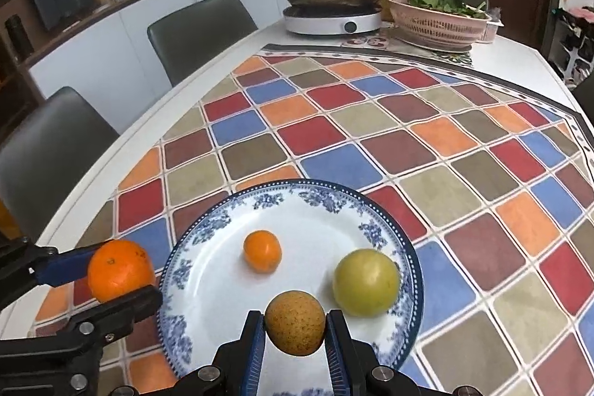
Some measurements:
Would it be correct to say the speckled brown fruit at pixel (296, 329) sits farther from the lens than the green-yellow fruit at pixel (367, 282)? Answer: no
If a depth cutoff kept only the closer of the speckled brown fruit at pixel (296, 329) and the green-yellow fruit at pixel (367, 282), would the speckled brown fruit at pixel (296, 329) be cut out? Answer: no
